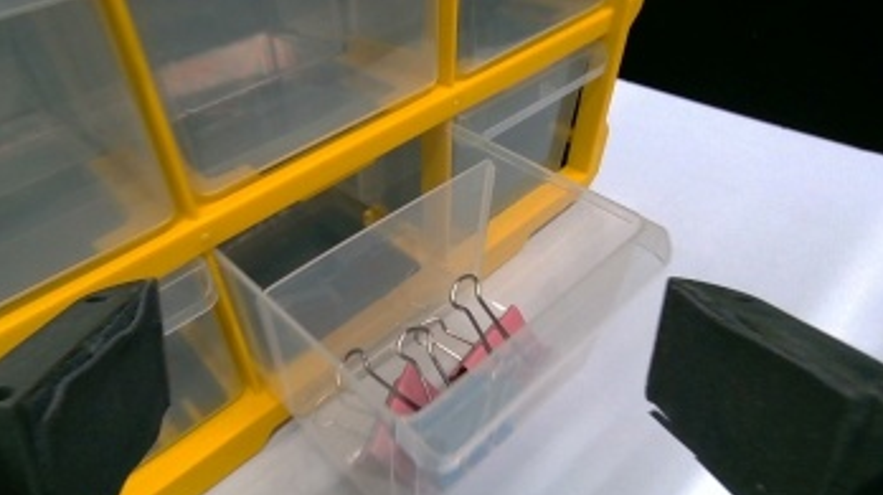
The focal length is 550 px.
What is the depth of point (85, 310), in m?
0.08
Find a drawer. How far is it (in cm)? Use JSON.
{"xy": [376, 285], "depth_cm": 21.9}
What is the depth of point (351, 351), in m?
0.23
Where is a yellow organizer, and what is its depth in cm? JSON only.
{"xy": [44, 181], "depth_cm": 14.0}
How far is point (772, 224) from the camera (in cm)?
33.9
